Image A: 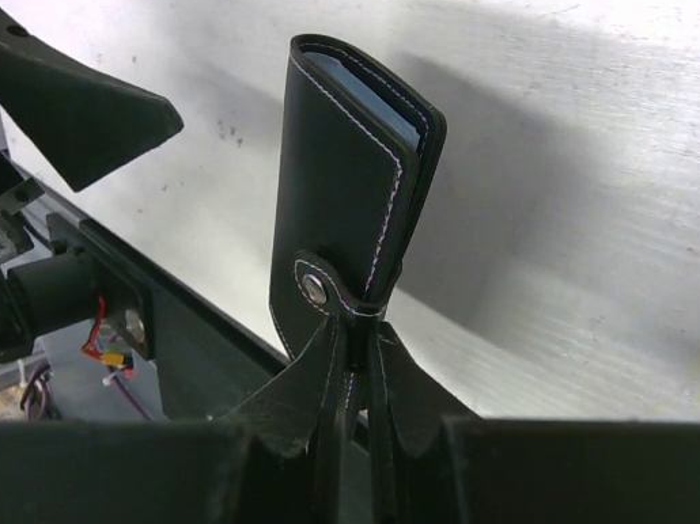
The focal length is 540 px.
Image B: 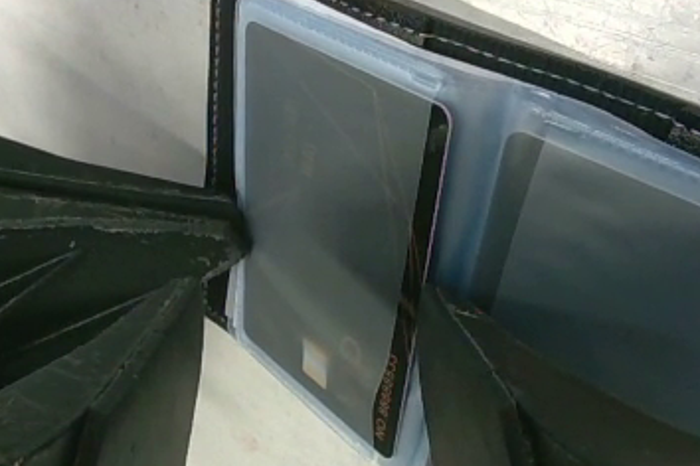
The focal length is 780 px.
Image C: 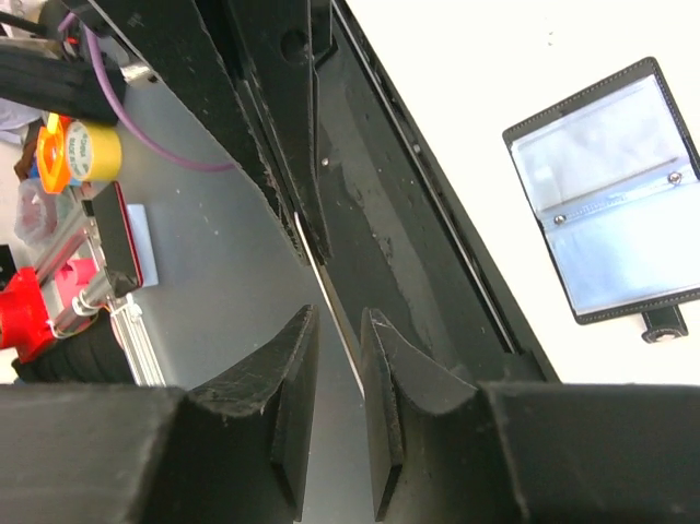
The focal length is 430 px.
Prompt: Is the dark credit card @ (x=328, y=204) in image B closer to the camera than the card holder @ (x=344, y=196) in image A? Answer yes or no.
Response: no

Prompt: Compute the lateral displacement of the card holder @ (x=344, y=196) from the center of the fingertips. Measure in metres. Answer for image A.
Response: 0.003 m left

